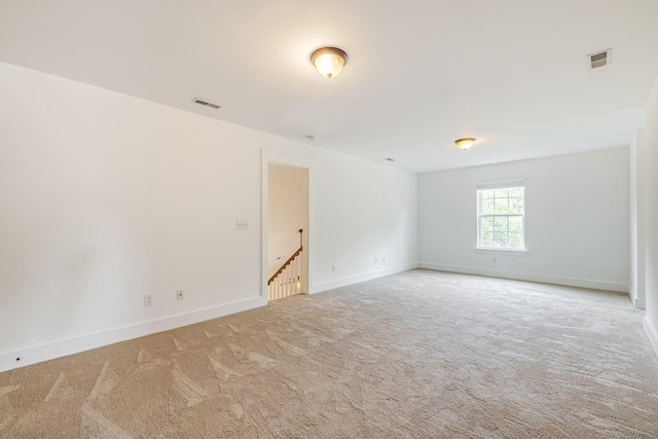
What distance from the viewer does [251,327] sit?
3318mm

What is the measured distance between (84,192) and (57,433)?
6.58 feet

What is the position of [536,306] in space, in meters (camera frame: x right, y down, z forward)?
(2.95, 1.24, 4.13)

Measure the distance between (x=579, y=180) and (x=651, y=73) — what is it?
3.38 meters

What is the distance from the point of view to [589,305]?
416 centimetres

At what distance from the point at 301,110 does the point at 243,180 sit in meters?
1.25

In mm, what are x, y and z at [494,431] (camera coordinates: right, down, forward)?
(941, 1207, 1653)

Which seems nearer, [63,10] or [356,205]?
[63,10]

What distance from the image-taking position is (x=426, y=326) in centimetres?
334

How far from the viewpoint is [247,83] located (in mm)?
2771

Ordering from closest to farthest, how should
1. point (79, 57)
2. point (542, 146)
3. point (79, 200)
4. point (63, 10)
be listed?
point (63, 10) < point (79, 57) < point (79, 200) < point (542, 146)

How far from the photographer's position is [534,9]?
1.80 m

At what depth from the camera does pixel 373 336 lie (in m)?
3.05

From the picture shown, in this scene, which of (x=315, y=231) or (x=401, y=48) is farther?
(x=315, y=231)

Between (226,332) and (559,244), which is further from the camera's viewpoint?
(559,244)

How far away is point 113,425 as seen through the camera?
1.72 m

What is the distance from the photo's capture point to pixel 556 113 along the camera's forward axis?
3494mm

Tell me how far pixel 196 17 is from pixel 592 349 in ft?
14.1

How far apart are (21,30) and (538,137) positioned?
5.85 metres

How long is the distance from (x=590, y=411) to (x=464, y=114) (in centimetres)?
302

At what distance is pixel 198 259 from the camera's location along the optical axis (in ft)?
11.6

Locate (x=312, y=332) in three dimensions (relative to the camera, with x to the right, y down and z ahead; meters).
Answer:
(-0.19, 1.24, 3.17)

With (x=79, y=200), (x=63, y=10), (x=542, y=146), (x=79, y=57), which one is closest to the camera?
(x=63, y=10)
